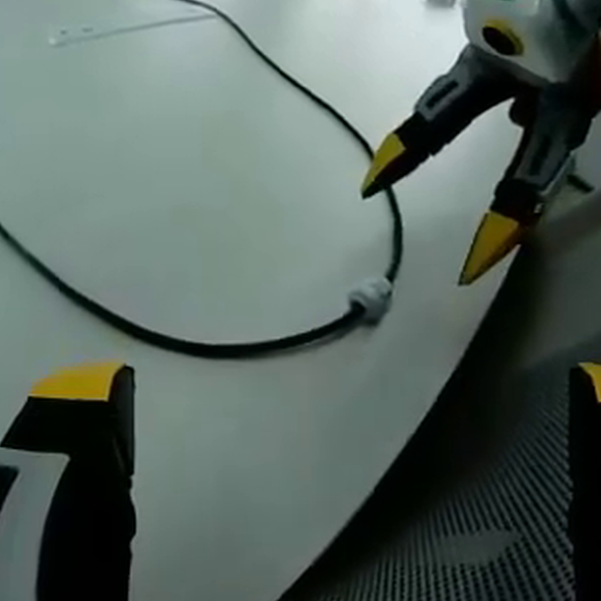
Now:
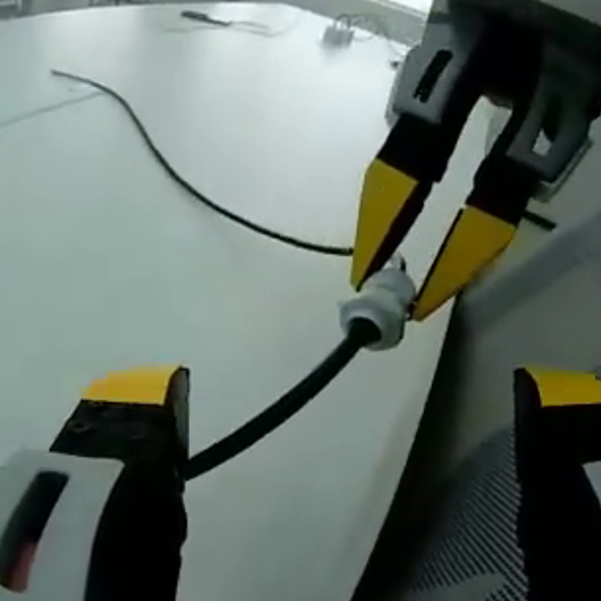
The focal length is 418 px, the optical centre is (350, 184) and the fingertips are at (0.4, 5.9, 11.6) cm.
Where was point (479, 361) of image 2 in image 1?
[551, 280]
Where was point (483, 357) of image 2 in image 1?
[555, 276]
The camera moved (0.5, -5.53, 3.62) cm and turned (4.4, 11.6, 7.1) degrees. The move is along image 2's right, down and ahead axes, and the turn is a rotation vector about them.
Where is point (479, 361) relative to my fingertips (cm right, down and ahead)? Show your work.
Match in image 1: (551, 280)
Lens distortion: too large to triangulate
Depth ≈ 32.2 cm
Right of the camera ≈ 11.0 cm
Down from the camera ≈ 15.1 cm
Offset = (right, down, depth) − fingertips = (11.0, 15.1, 32.2) − (0.4, 5.9, 11.6) = (10.6, 9.2, 20.6) cm
Between the fingers? no
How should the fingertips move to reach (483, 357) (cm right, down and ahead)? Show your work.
Match in image 1: (555, 276)
Lens distortion: too large to triangulate
Depth ≈ 32.4 cm
Right of the camera ≈ 11.4 cm
Down from the camera ≈ 14.9 cm
Offset = (right, down, depth) − fingertips = (11.4, 14.9, 32.4) − (0.4, 5.9, 11.6) = (11.0, 9.0, 20.8) cm
Between the fingers? no
